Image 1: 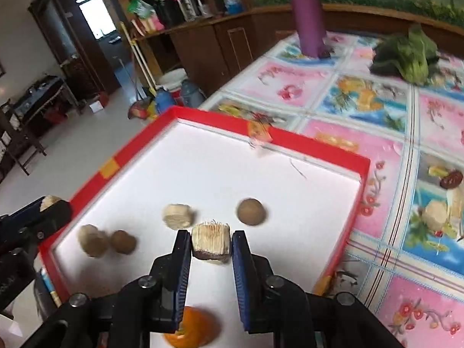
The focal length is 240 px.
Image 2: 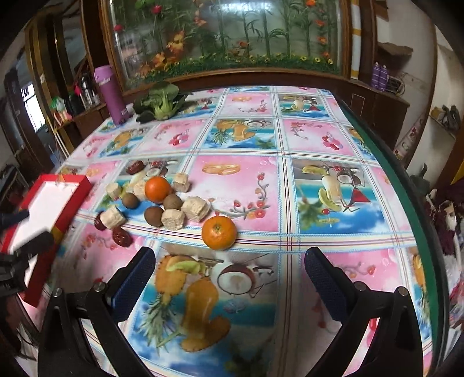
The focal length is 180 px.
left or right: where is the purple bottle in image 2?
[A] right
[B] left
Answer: B
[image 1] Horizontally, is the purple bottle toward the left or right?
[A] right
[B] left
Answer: A
